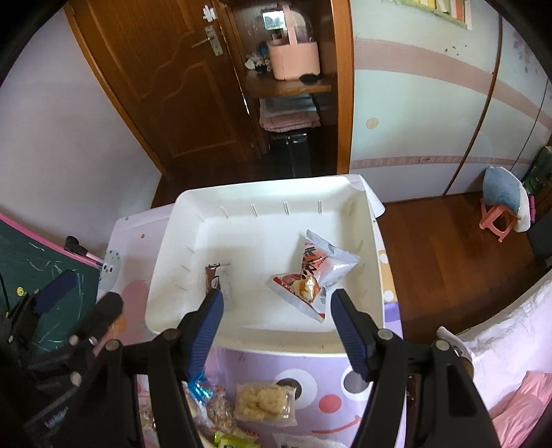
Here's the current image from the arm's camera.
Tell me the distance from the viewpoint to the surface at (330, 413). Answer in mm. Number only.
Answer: 219
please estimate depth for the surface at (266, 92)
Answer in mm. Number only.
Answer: 610
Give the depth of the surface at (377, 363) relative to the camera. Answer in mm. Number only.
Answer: 63
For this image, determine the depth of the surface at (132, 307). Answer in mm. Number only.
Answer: 356
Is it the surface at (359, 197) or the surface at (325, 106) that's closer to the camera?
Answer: surface at (359, 197)
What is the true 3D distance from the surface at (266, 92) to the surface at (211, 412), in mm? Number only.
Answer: 857
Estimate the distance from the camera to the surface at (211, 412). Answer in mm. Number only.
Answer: 216
